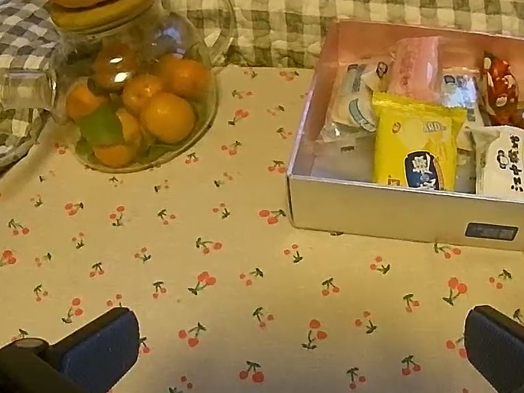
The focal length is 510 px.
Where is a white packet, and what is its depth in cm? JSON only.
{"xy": [508, 162], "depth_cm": 31.6}
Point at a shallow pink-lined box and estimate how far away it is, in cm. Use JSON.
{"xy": [475, 223], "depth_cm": 29.0}
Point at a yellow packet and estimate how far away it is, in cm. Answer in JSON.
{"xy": [414, 150], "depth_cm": 31.7}
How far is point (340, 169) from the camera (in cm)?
34.7
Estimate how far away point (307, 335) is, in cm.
27.5
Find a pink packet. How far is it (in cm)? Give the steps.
Location: (414, 65)
Edges: (390, 69), (438, 69)
Apparent size = 438 - 390 = 48 px
Real size ≈ 3.6 cm
Distance from the camera = focal length · real size / apparent size = 510 · 3.6 / 48 = 38.2 cm
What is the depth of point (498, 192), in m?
0.306
